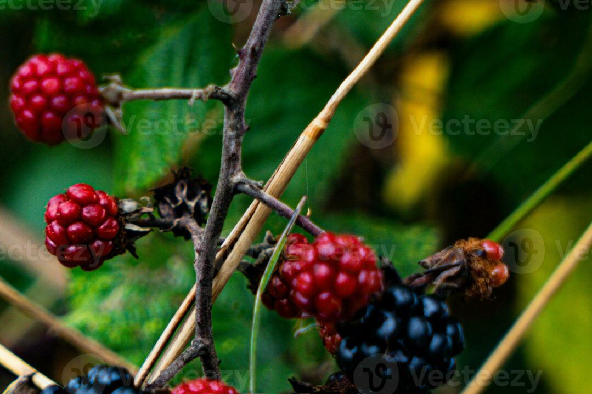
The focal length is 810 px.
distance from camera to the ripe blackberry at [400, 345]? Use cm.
11.2
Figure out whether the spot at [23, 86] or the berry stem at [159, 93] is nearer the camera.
berry stem at [159, 93]
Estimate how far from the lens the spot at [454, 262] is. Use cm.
12.0
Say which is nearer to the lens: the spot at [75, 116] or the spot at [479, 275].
spot at [479, 275]
